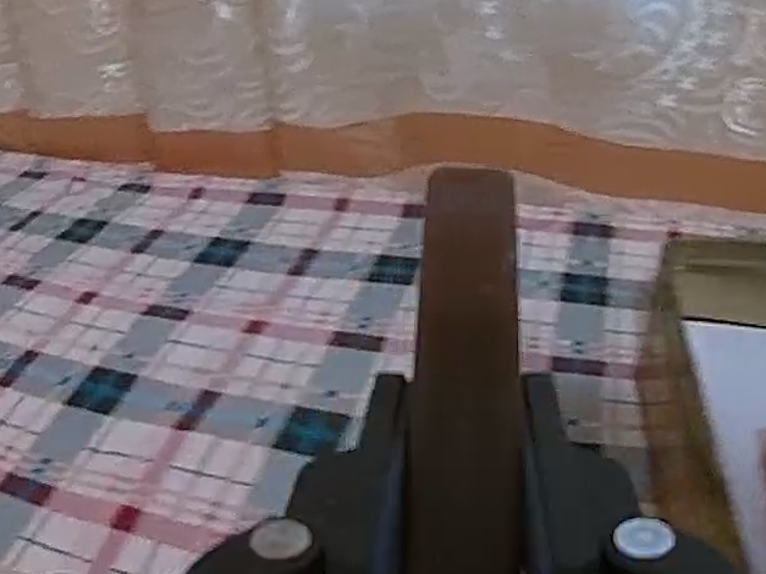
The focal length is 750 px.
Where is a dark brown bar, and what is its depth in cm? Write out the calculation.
Position in the image: (466, 401)
Edges: (407, 468), (522, 471)
Size in the image = √((522 - 407)² + (471 - 468)²) = 115 px
True size ≈ 1.6 cm
Depth = focal length · true size / size in the image = 750 · 1.6 / 115 = 10.4 cm
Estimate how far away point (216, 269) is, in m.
0.33
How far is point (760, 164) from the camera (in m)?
0.38
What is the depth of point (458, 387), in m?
0.11
